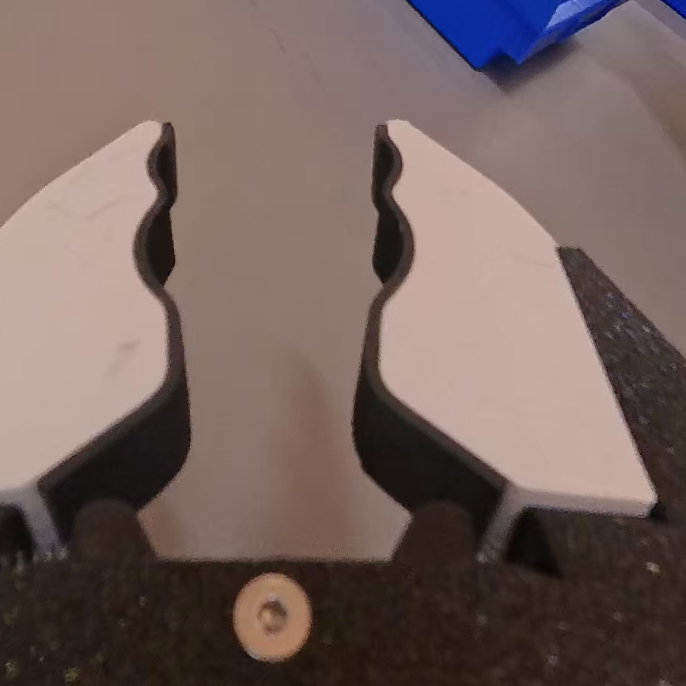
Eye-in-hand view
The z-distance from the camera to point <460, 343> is 3 in.
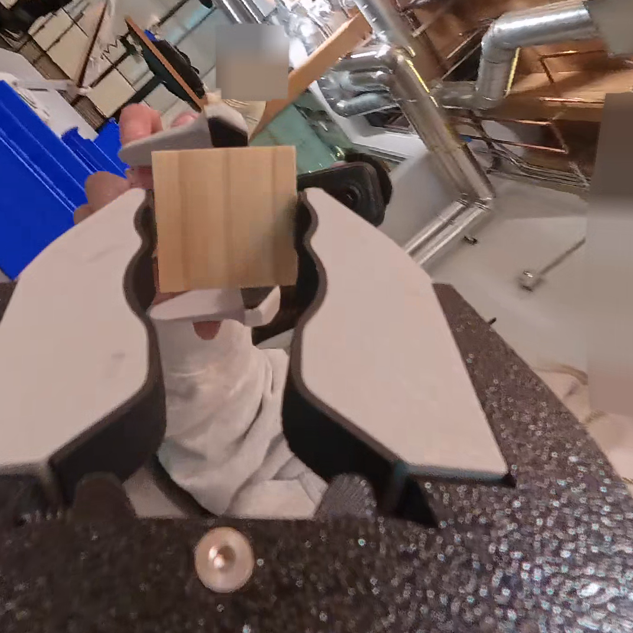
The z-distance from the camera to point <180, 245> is 5 in.
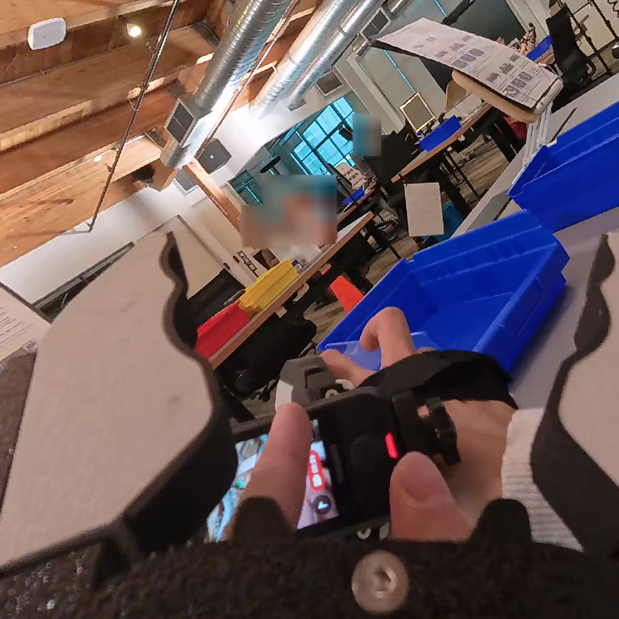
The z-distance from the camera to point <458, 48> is 44 in.
